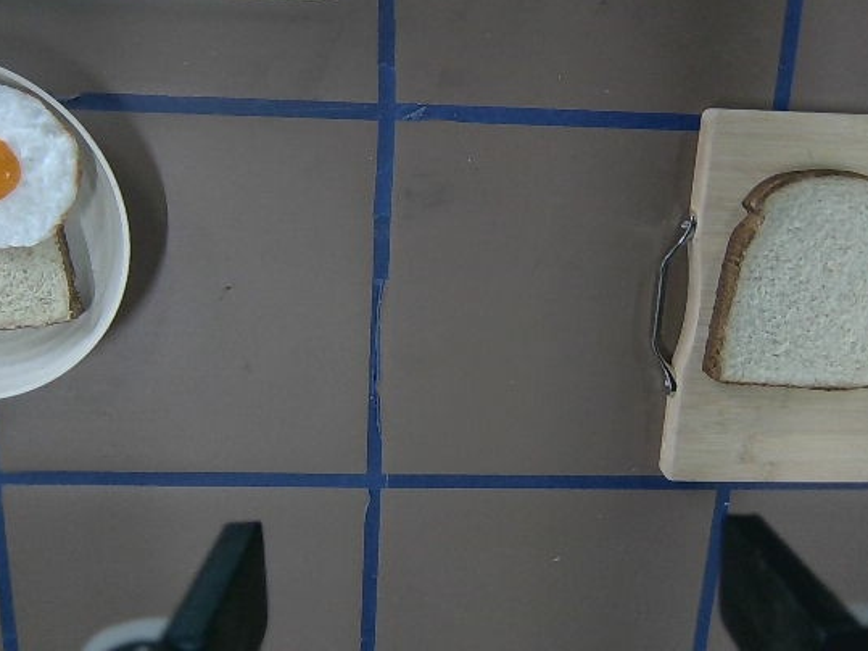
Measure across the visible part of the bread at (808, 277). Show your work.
Real span ≈ 13.3 cm
Edge pixels: (788, 386), (830, 169)
Span in the image = sqrt((830 - 788)^2 + (386 - 169)^2) = 221 px
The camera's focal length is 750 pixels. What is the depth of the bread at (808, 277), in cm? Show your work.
Depth = focal length * real span / span in the image = 750 * 13.3 / 221 = 45.1 cm
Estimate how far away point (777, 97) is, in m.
0.45
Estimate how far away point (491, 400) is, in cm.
48.1
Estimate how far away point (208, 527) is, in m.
0.49
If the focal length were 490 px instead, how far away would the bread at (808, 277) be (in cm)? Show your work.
Depth = focal length * real span / span in the image = 490 * 13.3 / 221 = 29.5 cm
